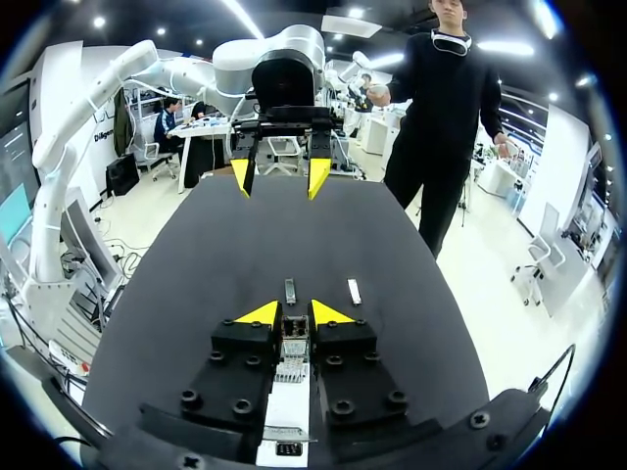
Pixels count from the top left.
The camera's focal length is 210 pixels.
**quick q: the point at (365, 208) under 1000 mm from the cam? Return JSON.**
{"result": true}

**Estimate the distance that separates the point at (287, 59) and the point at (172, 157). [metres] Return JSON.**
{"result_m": 3.505}

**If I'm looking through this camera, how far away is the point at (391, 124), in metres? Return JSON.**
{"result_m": 2.715}

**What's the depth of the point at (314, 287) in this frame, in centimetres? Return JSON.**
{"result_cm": 35.2}

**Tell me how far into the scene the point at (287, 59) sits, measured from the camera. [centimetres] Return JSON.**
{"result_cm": 15.9}

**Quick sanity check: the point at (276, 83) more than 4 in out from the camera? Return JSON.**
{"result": true}

